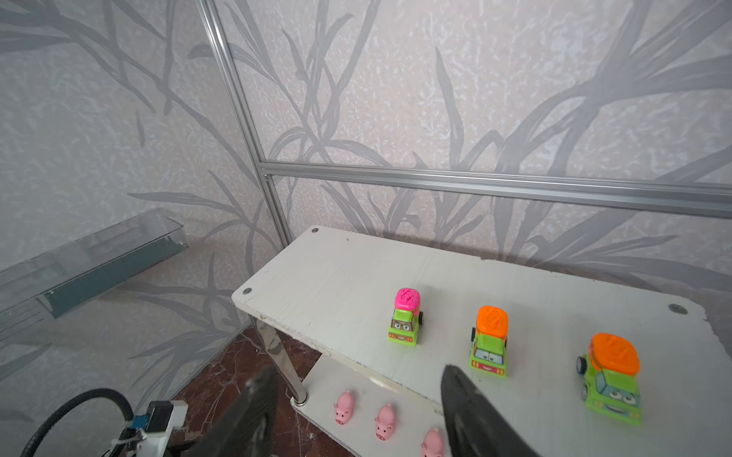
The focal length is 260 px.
Distance of pixel <341, 415> from the lens? Report lengths in millimetres. around 470 mm
Pick the farther one: pixel <466, 406> or pixel <399, 389>. pixel <399, 389>
Checking: how far is pixel <557, 151> from my camera right now? Report lengths in millimetres. around 410 mm
